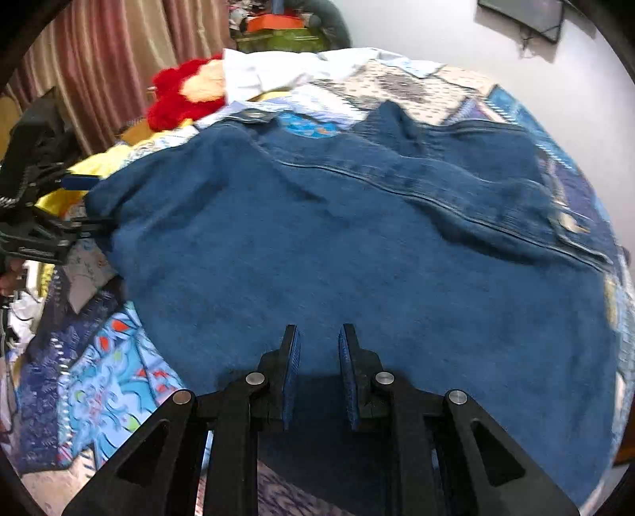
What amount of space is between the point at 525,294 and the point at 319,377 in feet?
0.459

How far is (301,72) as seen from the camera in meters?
0.392

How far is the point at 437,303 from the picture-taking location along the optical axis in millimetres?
128

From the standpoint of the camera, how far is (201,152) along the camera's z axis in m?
0.191

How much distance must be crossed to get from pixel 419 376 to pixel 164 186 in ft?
0.796

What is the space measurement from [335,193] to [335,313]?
86 mm

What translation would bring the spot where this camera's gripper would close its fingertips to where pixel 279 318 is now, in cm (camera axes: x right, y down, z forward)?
(-2.4, -0.7, 0.8)

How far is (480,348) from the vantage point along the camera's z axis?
0.107 metres

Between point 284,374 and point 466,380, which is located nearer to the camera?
point 284,374

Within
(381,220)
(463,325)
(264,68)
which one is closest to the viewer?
(463,325)

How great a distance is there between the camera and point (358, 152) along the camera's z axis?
182 mm

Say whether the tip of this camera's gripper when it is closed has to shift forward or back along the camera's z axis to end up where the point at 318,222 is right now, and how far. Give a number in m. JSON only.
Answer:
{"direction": "forward", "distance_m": 0.035}

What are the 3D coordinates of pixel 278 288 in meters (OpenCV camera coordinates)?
(-0.025, 0.013, 0.147)

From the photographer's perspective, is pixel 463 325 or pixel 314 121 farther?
pixel 314 121

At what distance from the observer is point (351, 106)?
32.1 cm

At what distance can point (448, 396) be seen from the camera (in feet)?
0.203

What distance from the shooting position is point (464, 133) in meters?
0.161

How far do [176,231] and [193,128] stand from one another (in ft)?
0.606

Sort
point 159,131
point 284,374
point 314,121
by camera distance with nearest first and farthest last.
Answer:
point 284,374, point 314,121, point 159,131

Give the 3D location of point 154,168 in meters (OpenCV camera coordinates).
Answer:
(-0.158, -0.095, 0.180)

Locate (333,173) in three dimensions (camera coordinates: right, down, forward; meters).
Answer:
(0.011, -0.072, 0.176)

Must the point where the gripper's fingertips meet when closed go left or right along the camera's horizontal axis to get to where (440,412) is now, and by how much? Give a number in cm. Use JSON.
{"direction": "right", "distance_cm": 3.7}

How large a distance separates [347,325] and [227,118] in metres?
0.236

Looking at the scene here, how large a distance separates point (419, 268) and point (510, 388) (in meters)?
0.093

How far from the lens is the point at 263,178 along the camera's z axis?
7.35 inches

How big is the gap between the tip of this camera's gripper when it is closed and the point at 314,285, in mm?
31

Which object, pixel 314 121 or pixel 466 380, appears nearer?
pixel 466 380
